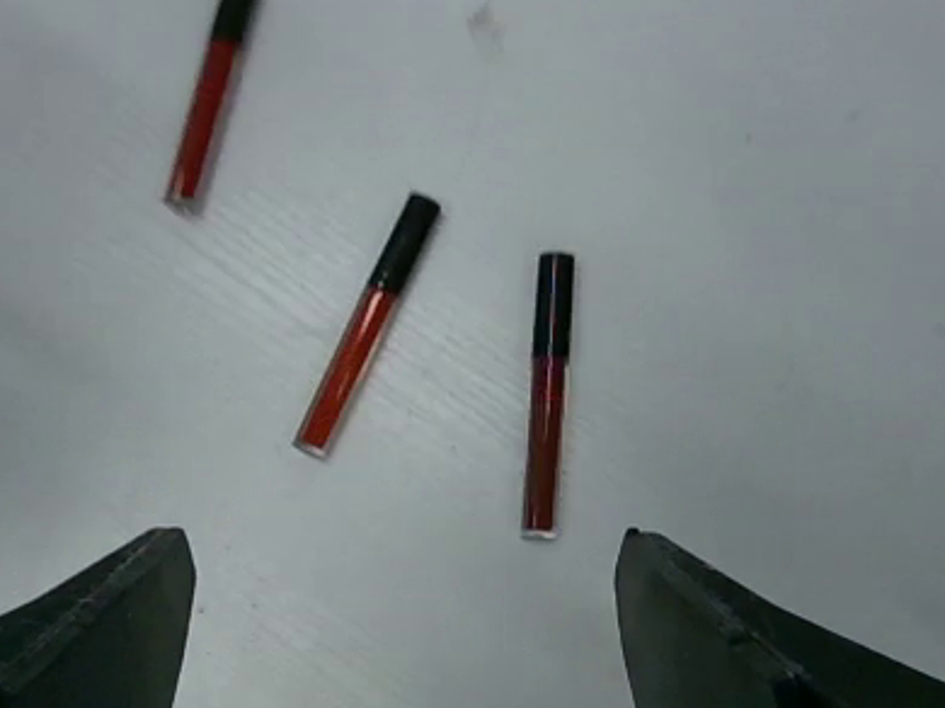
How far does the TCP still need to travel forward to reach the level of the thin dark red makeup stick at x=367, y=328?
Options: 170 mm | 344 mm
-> 170 mm
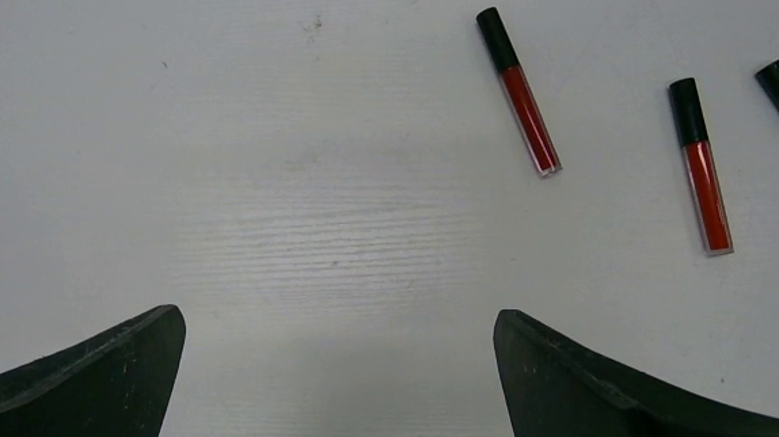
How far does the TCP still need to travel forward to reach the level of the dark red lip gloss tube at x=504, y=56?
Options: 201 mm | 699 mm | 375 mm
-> 201 mm
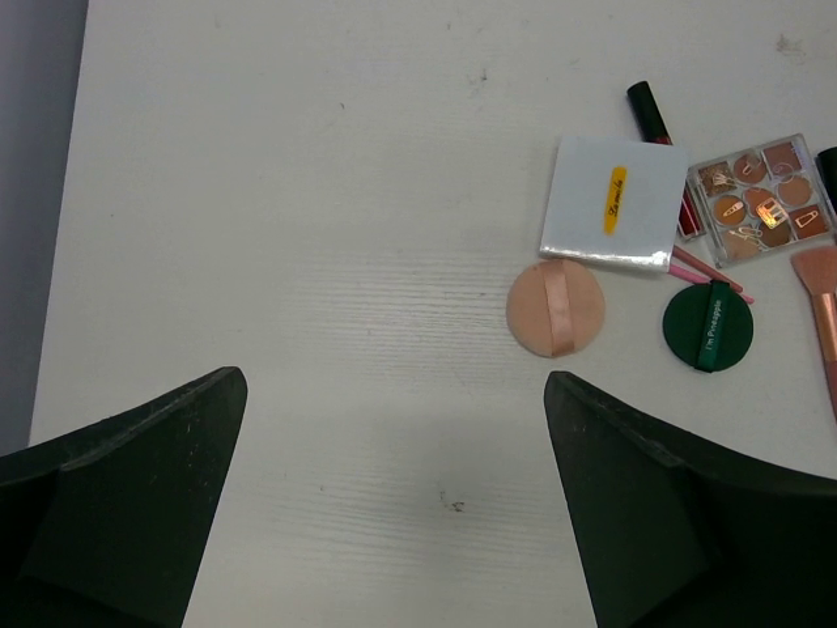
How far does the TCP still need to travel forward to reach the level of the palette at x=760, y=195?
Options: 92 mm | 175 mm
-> 175 mm
